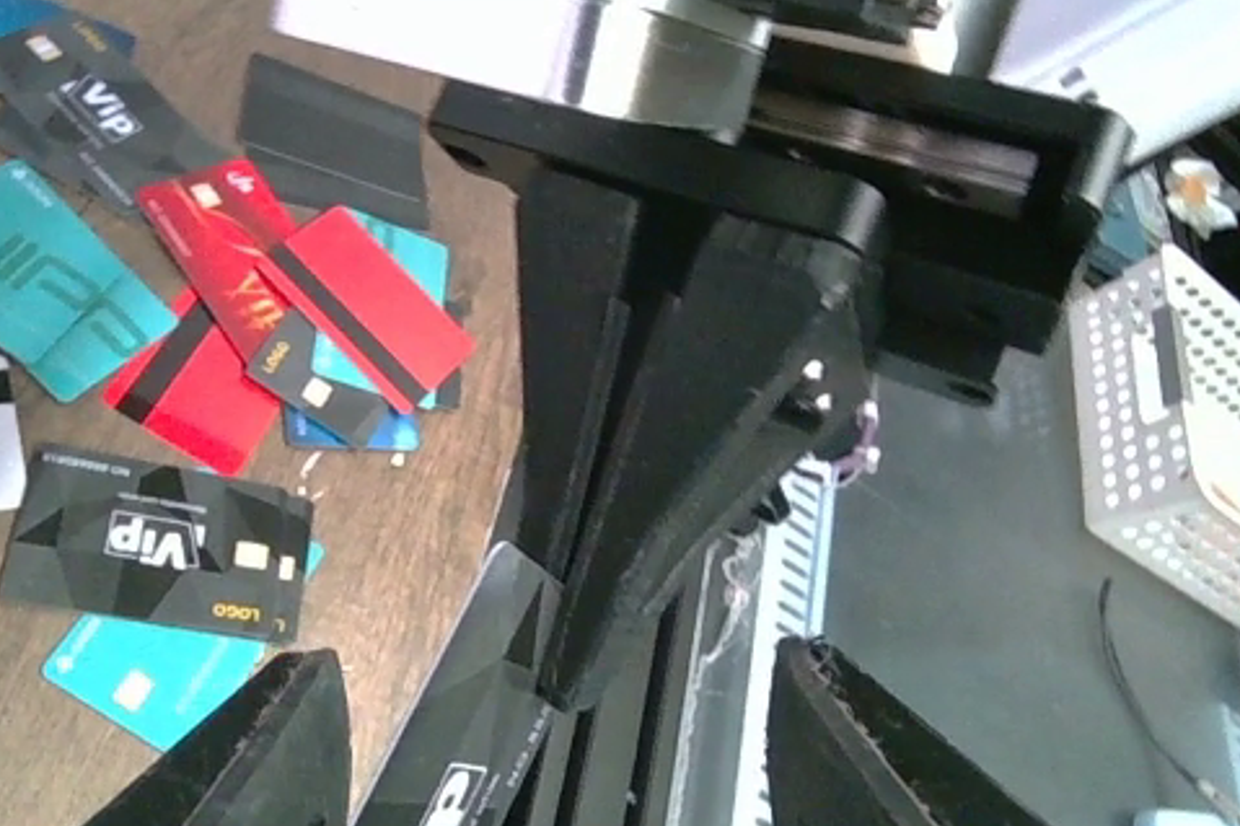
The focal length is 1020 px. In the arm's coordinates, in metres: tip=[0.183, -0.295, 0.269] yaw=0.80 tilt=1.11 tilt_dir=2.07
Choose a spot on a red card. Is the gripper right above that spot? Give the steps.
Red card: pixel (332, 273)
Spot straight below the gripper: (369, 791)
Gap right in the picture ≈ 0.040 m (as if seen from straight overhead; perspective puts the point's pixel left of the landing spot)
Gap up in the picture ≈ 0.234 m
Picture right, in the arm's axes = (cos(yaw), sin(yaw)) = (cos(0.80), sin(0.80)) = (0.697, 0.717)
Picture up, in the arm's axes = (-sin(yaw), cos(yaw)) = (-0.717, 0.697)
Move = gap right × picture right + gap up × picture up = 0.040 × (0.697, 0.717) + 0.234 × (-0.717, 0.697) = (-0.140, 0.192) m
Target = tip + move = (0.183, -0.295) + (-0.140, 0.192) = (0.043, -0.103) m
Distance to move = √((-0.140)² + 0.192²) = 0.238 m
Lined up (within 0.02 m)? 0.238 ≥ 0.02, so no
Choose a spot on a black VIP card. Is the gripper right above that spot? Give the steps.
Black VIP card: pixel (138, 539)
Spot straight below the gripper: (369, 791)
Gap right in the picture ≈ -0.010 m
Gap up in the picture ≈ 0.107 m
Picture right, in the arm's axes = (cos(yaw), sin(yaw)) = (cos(0.80), sin(0.80)) = (0.697, 0.717)
Picture up, in the arm's axes = (-sin(yaw), cos(yaw)) = (-0.717, 0.697)
Move = gap right × picture right + gap up × picture up = -0.010 × (0.697, 0.717) + 0.107 × (-0.717, 0.697) = (-0.084, 0.067) m
Target = tip + move = (0.183, -0.295) + (-0.084, 0.067) = (0.099, -0.228) m
Distance to move = √((-0.084)² + 0.067²) = 0.107 m
Lined up (within 0.02 m)? 0.107 ≥ 0.02, so no
